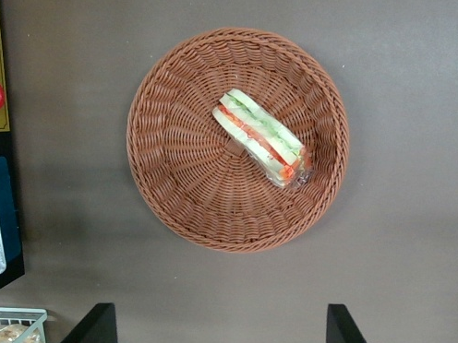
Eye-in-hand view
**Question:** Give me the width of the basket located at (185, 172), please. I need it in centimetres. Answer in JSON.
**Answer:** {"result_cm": 29.2}

